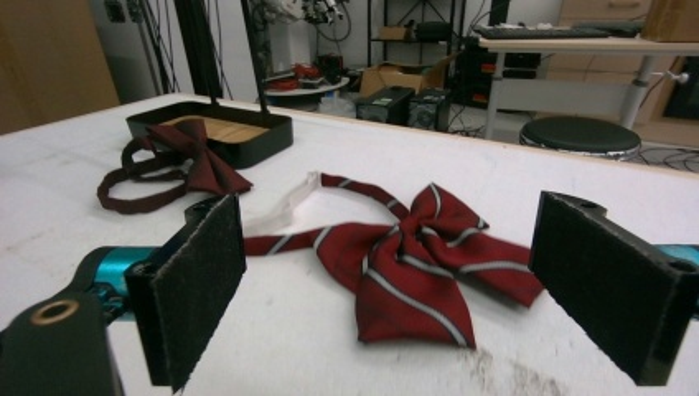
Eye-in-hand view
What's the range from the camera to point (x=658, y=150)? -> That's 2038 mm.
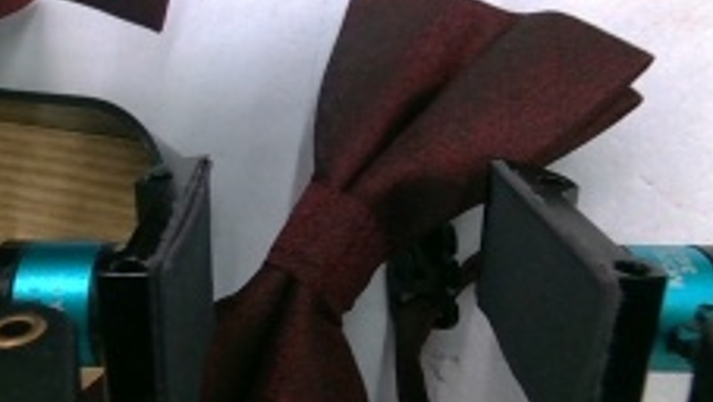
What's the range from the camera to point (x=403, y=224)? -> That's 102 mm.
